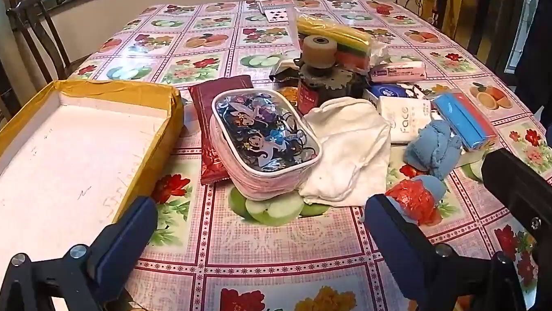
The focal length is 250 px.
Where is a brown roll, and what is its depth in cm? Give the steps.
Pixel: (319, 50)
Edges: (302, 49), (335, 53)
Size in the image = √((335 − 302)² + (53 − 49)²) = 33 px
True size ≈ 3.1 cm
Depth = focal length × true size / size in the image = 250 × 3.1 / 33 = 23.5 cm
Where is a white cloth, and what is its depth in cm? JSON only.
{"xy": [353, 135], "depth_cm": 20.0}
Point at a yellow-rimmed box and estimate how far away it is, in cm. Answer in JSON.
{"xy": [88, 146], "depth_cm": 24.4}
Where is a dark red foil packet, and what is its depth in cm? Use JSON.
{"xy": [212, 170], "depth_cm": 21.3}
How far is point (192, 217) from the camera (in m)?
0.193
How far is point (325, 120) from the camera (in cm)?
24.2
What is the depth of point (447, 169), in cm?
18.9
